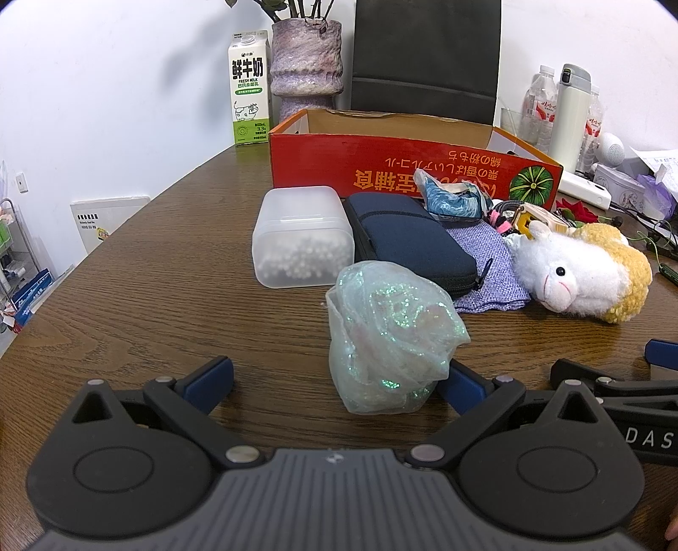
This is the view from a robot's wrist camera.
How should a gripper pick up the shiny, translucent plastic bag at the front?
Close the jaws gently around its middle so the thin plastic doesn't tear or slip.
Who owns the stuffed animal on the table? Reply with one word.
Unknown
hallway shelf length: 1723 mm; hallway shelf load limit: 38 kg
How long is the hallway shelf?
1723 mm
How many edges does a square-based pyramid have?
Eight edges
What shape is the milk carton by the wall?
It is a tall, upright box shape.
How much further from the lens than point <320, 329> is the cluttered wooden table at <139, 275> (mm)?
40
